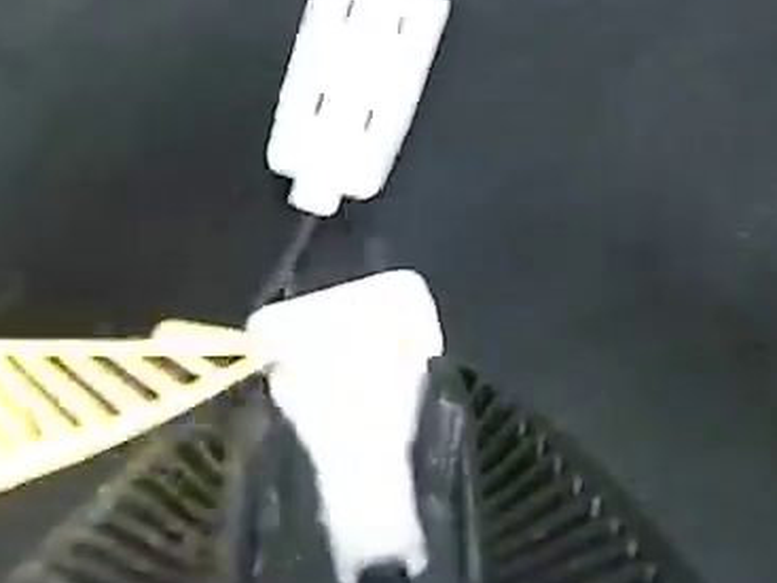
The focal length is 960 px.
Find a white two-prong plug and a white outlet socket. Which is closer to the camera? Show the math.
White two-prong plug: at (352, 355), depth ≈ 12.7 cm
White outlet socket: at (363, 79), depth ≈ 22.8 cm
Comparison: 12.7 < 22.8
Closer: white two-prong plug
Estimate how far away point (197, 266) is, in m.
0.253
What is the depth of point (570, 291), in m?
0.261
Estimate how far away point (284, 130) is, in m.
0.230
